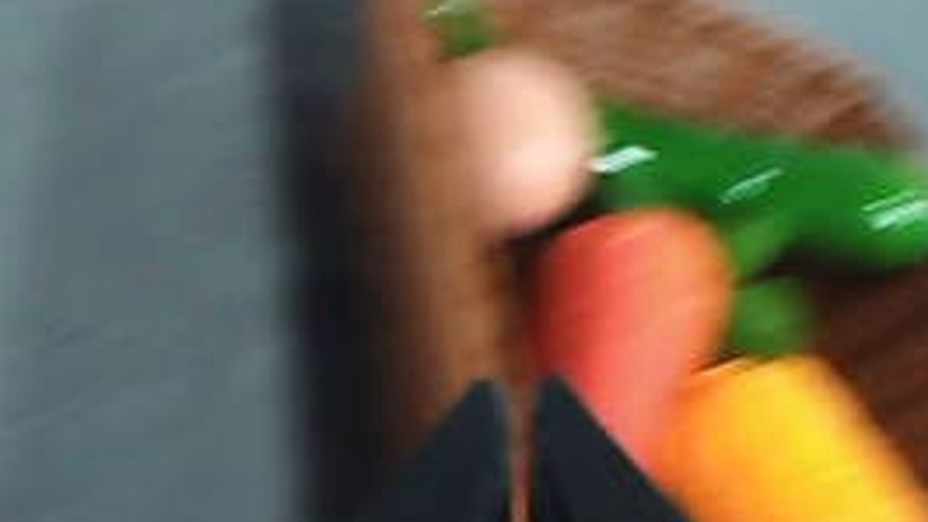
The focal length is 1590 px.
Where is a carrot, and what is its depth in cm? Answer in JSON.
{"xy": [628, 317], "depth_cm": 35.0}
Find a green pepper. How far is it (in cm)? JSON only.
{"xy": [817, 197], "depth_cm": 43.4}
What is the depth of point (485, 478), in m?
0.10
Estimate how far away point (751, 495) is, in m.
0.33
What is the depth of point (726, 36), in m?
0.48
